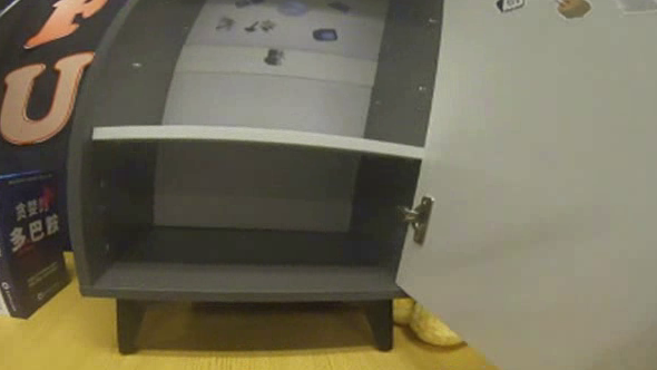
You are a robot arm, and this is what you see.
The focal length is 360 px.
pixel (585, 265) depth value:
8 inches
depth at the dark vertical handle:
not in frame
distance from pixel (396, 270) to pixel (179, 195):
19 inches
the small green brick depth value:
not visible
